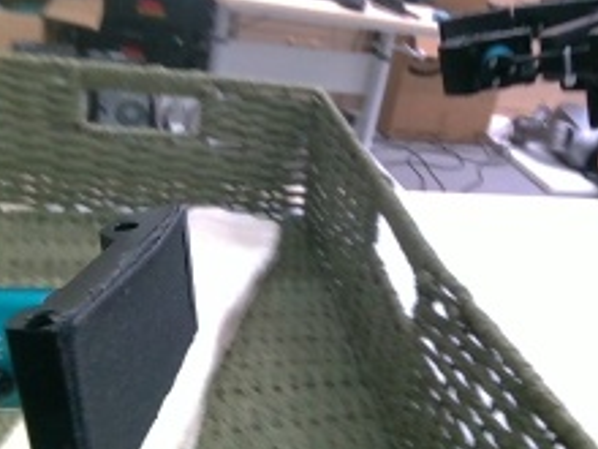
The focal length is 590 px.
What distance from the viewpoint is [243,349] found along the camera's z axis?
35.9 centimetres

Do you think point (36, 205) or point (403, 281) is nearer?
point (403, 281)

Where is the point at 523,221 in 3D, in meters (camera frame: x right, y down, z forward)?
(0.235, -0.003, 0.595)

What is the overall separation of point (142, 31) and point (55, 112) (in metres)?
2.53

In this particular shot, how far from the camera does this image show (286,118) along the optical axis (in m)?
0.45

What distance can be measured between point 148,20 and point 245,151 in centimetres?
250.7

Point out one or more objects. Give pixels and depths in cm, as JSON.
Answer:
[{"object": "basket wall", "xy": [357, 414], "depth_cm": 32.4}, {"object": "cloth", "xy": [221, 292], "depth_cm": 36.9}]

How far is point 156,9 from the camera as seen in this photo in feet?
8.80

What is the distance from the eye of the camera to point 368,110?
2.18m

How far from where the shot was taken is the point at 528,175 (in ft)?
8.22

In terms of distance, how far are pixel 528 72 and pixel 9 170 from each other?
356mm

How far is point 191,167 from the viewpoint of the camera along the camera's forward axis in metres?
0.46

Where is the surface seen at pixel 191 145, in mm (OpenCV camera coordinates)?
(-79, -59, 453)

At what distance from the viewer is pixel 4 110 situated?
414 mm

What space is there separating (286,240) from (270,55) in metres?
1.67

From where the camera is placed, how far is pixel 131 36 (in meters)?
2.79

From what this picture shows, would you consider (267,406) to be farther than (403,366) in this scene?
Yes

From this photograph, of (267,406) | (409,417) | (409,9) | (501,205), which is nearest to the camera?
(409,417)
